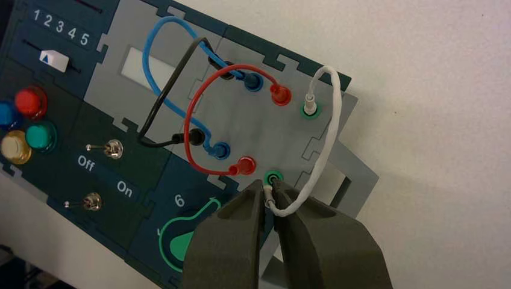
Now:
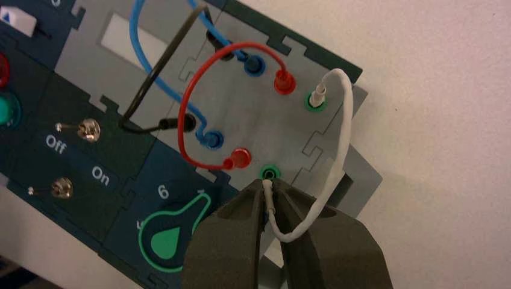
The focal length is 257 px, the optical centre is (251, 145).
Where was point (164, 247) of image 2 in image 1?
[181, 250]
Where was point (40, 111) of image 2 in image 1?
[72, 135]
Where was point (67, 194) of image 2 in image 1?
[96, 207]
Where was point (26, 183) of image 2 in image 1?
[62, 199]
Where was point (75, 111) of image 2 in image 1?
[101, 133]
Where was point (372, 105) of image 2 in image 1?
[371, 109]
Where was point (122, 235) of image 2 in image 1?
[145, 242]
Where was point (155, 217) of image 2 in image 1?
[172, 222]
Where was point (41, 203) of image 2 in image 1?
[75, 216]
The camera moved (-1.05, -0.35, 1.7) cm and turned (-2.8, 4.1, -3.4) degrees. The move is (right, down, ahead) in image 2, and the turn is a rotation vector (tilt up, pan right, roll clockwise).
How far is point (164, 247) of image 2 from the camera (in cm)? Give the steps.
In image 1: (181, 250)
Lens distortion: small
With the camera's turn undone = (181, 250) rotated by (2.8, -4.1, 3.4) degrees = (156, 233)
Shift in y = 233 - 247 = -14 px
Pixels from centre = 233 - 145 = 88 px
Depth = (focal length × move down - pixels from centre × move ahead) / shift = (257 × (-0.35) - 88 × 1.7) / (-14) = (-89.95 - 149.6) / (-14) = -239.55 / (-14) = 17.1 cm
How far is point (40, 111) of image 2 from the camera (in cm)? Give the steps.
In image 1: (72, 135)
Lens distortion: small
With the camera's turn undone = (72, 135) rotated by (2.8, -4.1, 3.4) degrees = (44, 110)
Shift in x = 44 - 40 = 4 px, too small to triangulate
Estimated depth ≈ 19.4 cm
